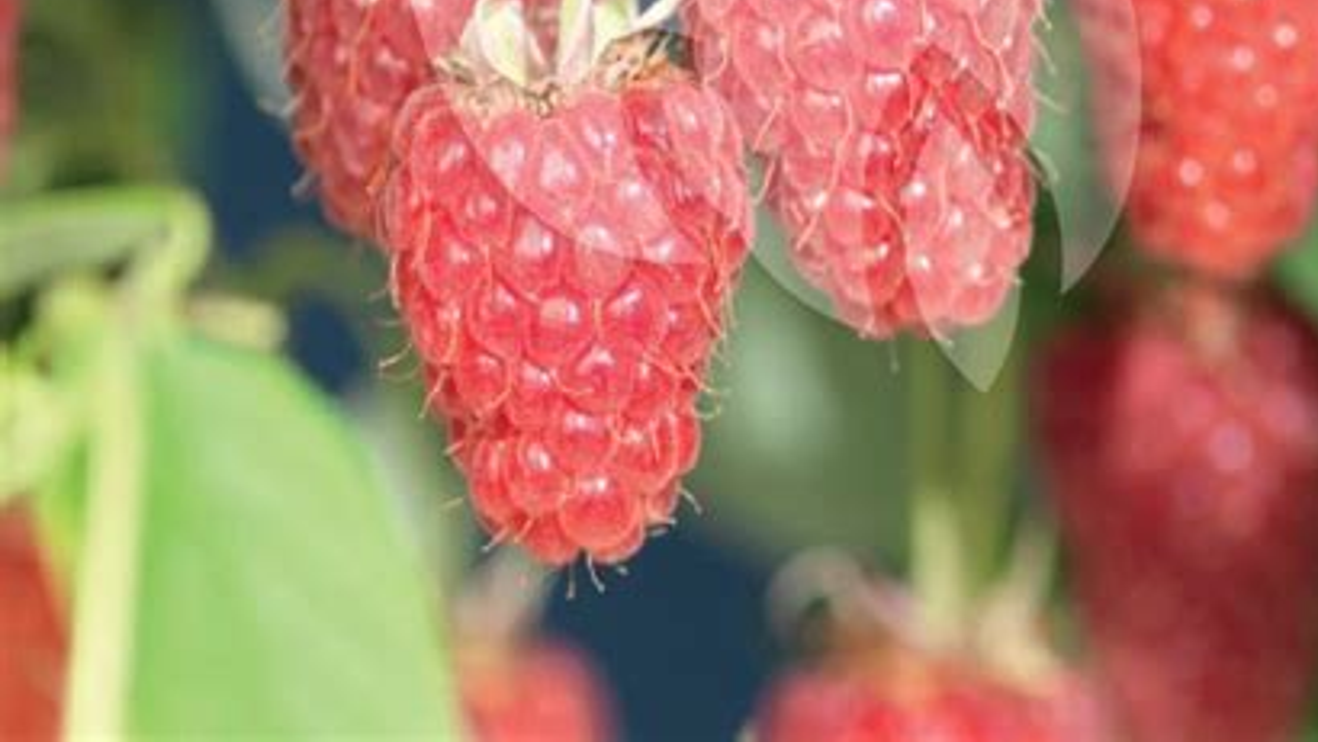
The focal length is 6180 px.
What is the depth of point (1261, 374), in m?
0.544
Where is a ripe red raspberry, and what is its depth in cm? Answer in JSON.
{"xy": [872, 40], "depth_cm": 36.4}
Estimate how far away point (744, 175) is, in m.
0.364
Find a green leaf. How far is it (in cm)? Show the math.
Location: (271, 566)
Endpoints: (184, 338), (339, 733)
Span in the image = sqrt((339 - 184)**2 + (733 - 338)**2) = 424 px
Physical span ~ 3.1 cm
Depth = focal length * physical span / span in the image = 6180 * 3.1 / 424 = 45.2 cm
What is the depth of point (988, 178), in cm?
36.7
